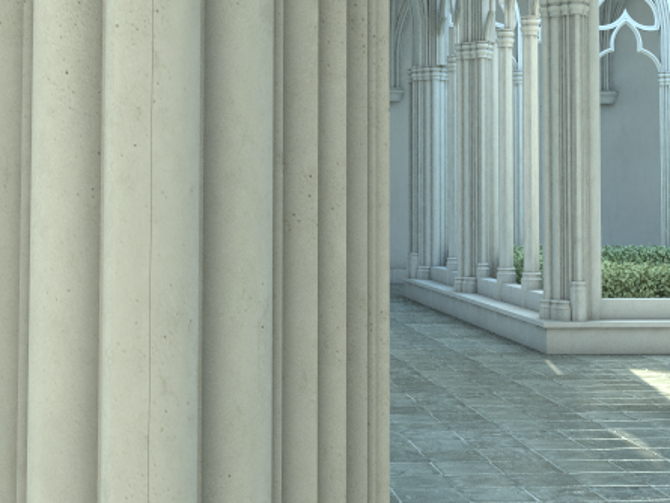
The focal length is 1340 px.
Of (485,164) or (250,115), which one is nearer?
(250,115)

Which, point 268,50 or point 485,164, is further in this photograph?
point 485,164

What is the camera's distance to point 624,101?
28561mm

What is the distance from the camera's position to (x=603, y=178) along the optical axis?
28.6m

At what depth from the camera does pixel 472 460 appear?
8.92 meters

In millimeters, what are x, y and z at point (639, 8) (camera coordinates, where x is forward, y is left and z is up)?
(28541, -6511, 5209)

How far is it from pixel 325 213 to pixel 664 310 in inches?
560

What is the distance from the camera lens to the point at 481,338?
55.3 feet

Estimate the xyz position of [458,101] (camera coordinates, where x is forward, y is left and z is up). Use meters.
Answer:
(19.96, -1.85, 2.24)

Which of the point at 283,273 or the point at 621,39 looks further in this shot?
the point at 621,39

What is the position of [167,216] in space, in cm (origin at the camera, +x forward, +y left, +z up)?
(168, 21, 4)

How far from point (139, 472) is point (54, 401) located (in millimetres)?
165

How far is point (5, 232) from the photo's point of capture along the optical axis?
184cm

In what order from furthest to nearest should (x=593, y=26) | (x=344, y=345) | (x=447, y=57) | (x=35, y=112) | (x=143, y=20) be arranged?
(x=447, y=57)
(x=593, y=26)
(x=344, y=345)
(x=35, y=112)
(x=143, y=20)

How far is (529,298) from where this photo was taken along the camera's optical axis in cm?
1697

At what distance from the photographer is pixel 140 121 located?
167 cm

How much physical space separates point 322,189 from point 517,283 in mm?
17385

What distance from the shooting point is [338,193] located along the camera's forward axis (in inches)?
75.8

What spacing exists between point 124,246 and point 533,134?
15691 millimetres

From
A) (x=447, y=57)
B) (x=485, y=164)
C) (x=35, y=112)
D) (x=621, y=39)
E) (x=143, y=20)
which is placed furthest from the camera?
(x=621, y=39)

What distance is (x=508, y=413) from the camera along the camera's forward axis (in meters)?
10.9

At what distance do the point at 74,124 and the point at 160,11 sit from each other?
200 millimetres

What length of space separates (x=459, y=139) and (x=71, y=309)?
1843cm
